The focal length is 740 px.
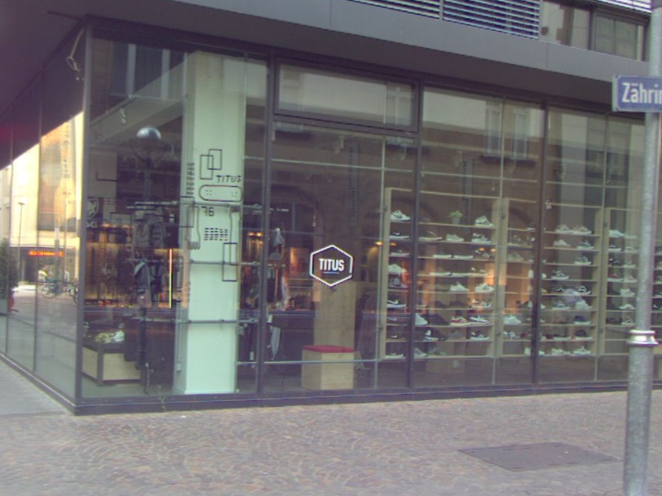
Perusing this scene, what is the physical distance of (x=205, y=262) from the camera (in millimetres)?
8312

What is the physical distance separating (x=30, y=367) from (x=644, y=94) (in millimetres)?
7132

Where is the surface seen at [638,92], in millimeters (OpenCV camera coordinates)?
(1657, -822, 4626)

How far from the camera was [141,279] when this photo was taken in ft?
26.5

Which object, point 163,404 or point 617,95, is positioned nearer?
point 617,95

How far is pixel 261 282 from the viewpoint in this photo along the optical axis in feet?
29.0

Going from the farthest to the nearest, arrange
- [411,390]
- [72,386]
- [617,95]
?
1. [411,390]
2. [72,386]
3. [617,95]

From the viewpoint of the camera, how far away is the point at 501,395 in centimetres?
965

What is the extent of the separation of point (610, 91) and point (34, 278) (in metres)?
6.67

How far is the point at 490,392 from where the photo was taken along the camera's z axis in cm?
983

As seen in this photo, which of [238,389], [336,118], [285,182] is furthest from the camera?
[285,182]

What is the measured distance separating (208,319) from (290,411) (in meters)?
1.40

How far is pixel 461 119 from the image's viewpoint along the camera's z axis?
34.1 ft

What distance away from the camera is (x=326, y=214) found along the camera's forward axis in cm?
2080

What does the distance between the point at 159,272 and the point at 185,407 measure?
1493mm

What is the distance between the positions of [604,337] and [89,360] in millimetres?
8946

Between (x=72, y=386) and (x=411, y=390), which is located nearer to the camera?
(x=72, y=386)

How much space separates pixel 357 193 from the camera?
18293mm

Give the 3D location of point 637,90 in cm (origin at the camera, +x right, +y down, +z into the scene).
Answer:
(165, -84, 462)

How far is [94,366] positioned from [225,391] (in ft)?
5.24

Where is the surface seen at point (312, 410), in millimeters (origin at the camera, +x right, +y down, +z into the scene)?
(-207, 1626, 7783)

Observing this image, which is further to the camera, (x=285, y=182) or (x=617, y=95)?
(x=285, y=182)

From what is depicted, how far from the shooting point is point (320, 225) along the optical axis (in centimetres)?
2081
